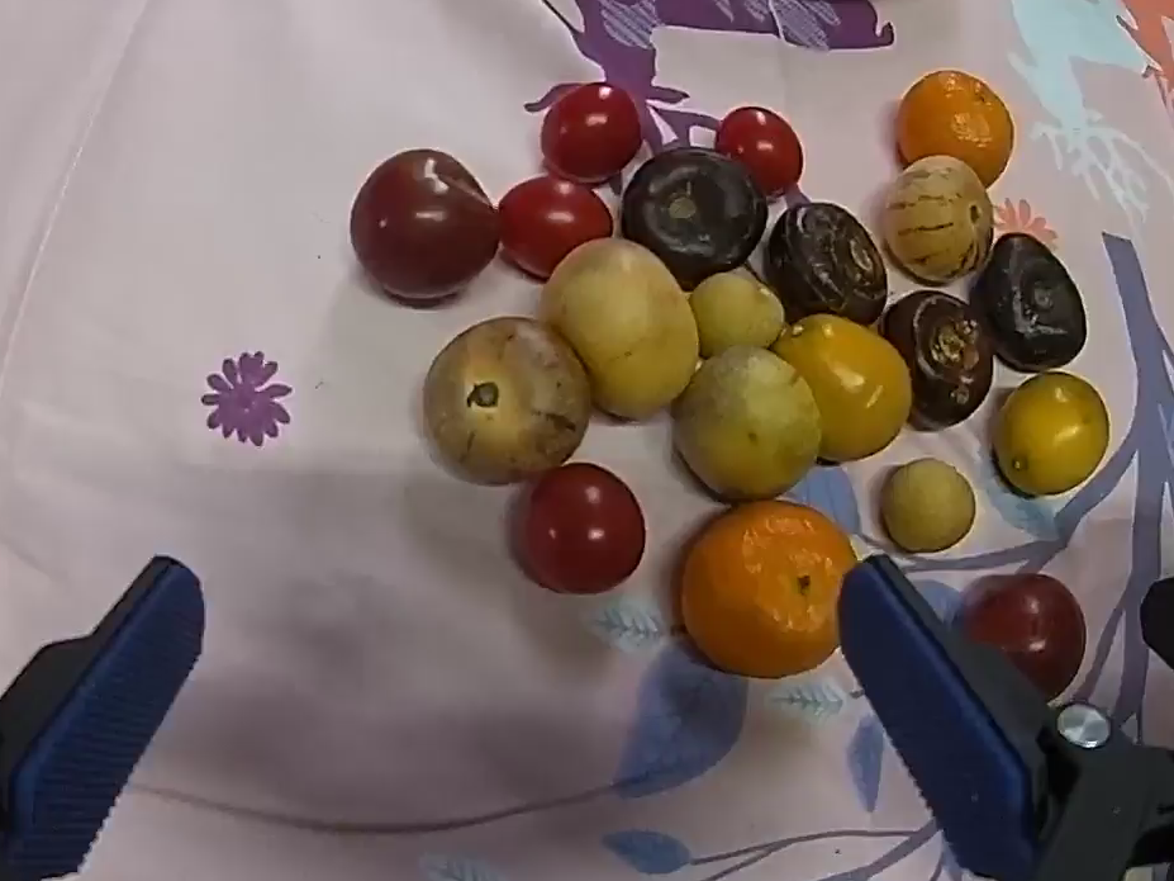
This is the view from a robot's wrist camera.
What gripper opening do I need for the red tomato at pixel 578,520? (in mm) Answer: That'd be about 30 millimetres.
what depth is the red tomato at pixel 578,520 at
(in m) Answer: Roughly 0.18 metres from the viewpoint.
